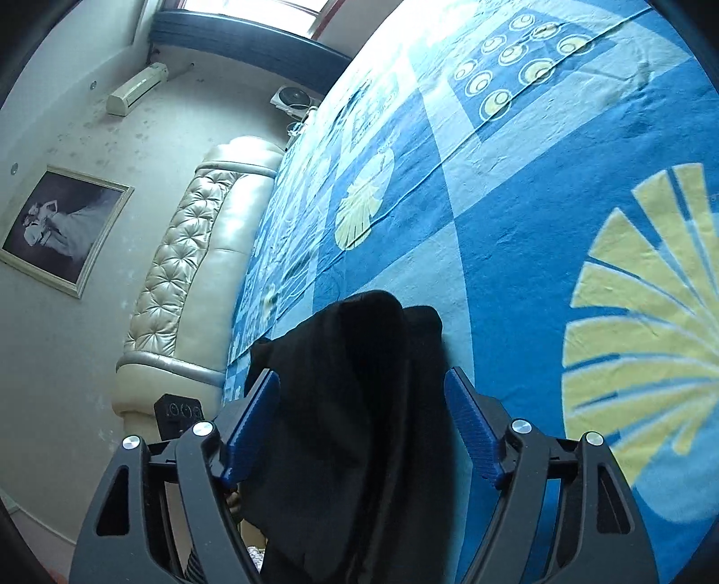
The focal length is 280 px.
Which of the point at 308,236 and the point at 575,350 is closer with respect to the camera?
the point at 575,350

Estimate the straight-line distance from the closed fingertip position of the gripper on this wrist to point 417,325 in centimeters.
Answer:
4.4

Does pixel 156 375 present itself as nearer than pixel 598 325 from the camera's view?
No

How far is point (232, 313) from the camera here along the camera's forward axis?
117.1cm

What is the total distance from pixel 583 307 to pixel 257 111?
2.903 m

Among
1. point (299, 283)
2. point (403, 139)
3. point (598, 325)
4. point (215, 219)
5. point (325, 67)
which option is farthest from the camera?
point (325, 67)

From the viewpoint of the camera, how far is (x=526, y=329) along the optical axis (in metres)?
0.109

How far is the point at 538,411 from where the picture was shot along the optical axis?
0.091 m

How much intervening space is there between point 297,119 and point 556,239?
9.108 ft

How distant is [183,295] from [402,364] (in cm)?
132.3

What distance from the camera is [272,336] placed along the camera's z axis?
506 mm

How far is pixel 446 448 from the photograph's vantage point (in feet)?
0.405

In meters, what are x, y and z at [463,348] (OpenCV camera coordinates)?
(0.054, 0.026, 0.139)

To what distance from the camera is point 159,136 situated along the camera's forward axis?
148.4 cm

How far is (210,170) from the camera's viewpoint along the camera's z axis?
1.440m

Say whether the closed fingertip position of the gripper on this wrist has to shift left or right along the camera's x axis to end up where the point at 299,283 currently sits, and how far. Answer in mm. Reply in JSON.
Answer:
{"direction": "left", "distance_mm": 102}

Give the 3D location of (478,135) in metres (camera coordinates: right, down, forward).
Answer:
(0.084, -0.120, 0.162)

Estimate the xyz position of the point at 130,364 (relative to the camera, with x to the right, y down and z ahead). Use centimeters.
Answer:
(-105.0, 29.1, 89.1)

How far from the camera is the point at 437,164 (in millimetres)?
201

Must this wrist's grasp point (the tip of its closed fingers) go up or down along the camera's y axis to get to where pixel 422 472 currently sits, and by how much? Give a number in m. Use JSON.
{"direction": "down", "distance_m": 0.054}

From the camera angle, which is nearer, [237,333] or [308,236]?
[308,236]

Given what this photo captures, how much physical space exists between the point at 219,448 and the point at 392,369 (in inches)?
3.88

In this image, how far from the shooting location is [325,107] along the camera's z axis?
1030mm

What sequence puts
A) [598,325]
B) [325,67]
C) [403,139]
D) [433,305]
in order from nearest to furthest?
[598,325] → [433,305] → [403,139] → [325,67]

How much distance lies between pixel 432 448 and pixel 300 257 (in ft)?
1.339

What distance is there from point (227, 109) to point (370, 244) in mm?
2718

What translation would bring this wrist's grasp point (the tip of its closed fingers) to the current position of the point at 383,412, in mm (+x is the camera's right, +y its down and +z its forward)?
(11, 28, 19)
